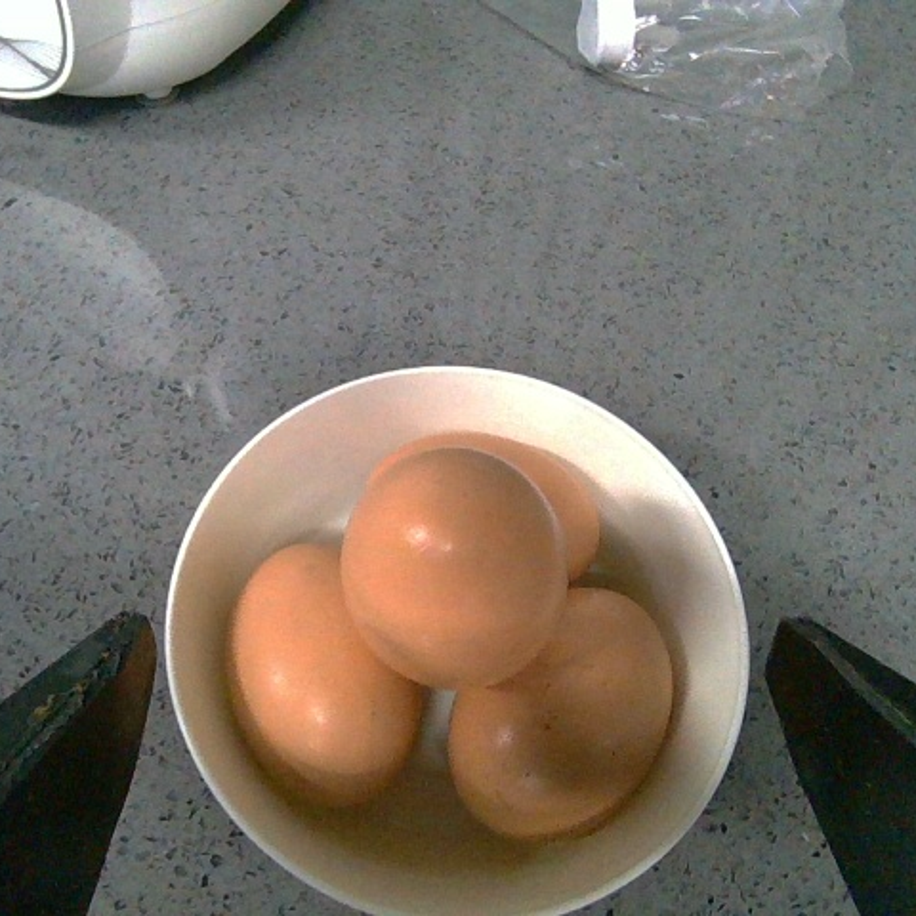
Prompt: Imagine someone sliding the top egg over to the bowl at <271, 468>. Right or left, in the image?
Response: Left

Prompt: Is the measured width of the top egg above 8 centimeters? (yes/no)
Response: No

